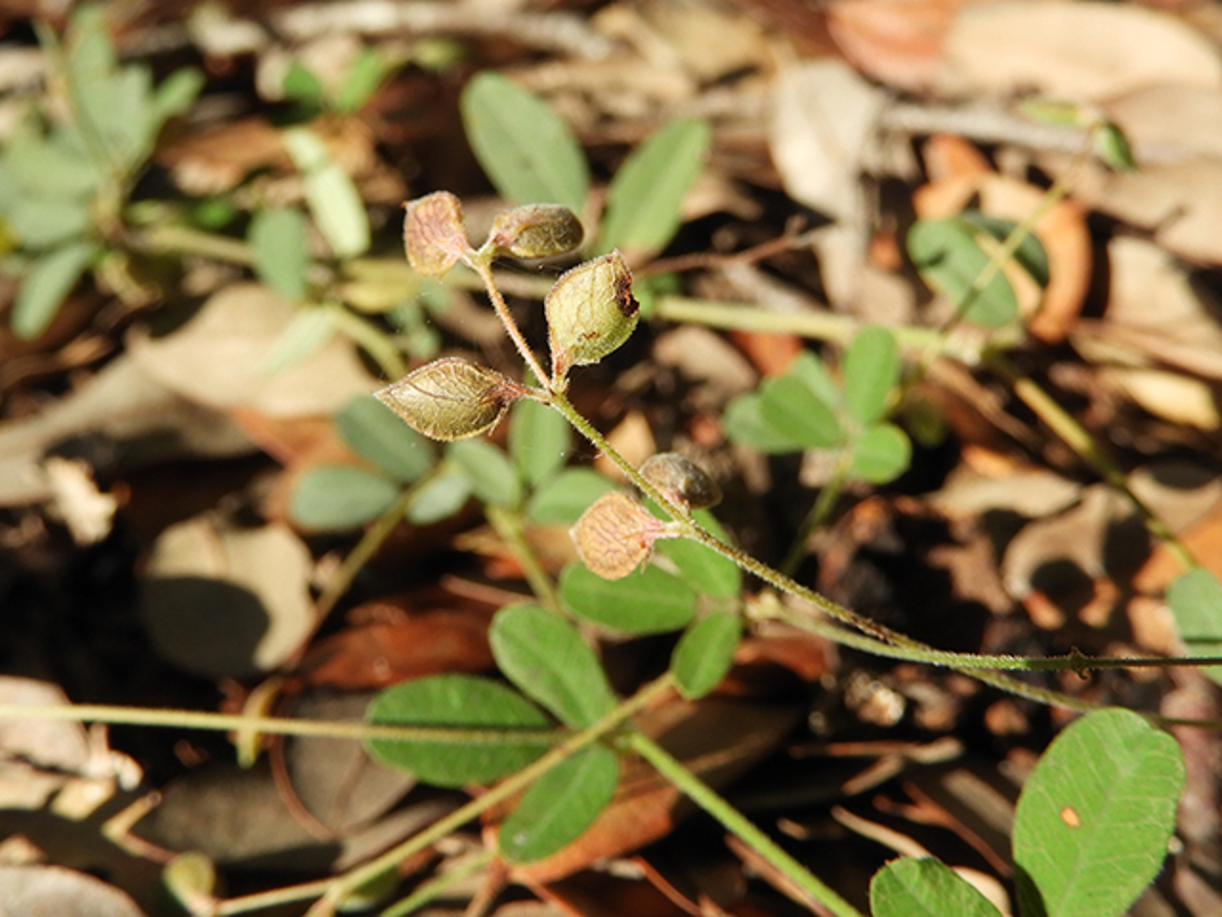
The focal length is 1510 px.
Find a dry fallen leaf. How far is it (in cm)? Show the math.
Pixel: (243, 358)
Edge pixels: (130, 337), (377, 383)
Size in the image = √((377 − 130)² + (383 − 337)²) = 251 px
True size ≈ 2.2 cm
Depth = focal length × true size ÷ size in the image = 1510 × 2.2 ÷ 251 = 13.2 cm
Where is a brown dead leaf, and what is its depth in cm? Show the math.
Pixel: (652, 797)
Edge pixels: (522, 881), (774, 702)
Size in the image = √((774 − 522)² + (881 − 702)²) = 309 px
True size ≈ 2.2 cm
Depth = focal length × true size ÷ size in the image = 1510 × 2.2 ÷ 309 = 10.8 cm
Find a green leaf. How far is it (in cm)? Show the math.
Pixel: (457, 713)
Edge pixels: (365, 717), (547, 740)
Size in the image = √((547 − 365)² + (740 − 717)²) = 183 px
True size ≈ 1.2 cm
Depth = focal length × true size ÷ size in the image = 1510 × 1.2 ÷ 183 = 9.9 cm
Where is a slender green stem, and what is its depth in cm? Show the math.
Pixel: (1087, 451)
Edge pixels: (993, 354), (1196, 566)
Size in the image = √((1196 − 993)² + (566 − 354)²) = 294 px
True size ≈ 2.2 cm
Depth = focal length × true size ÷ size in the image = 1510 × 2.2 ÷ 294 = 11.3 cm
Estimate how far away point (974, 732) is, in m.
0.111
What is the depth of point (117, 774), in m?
0.114
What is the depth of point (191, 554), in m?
0.124
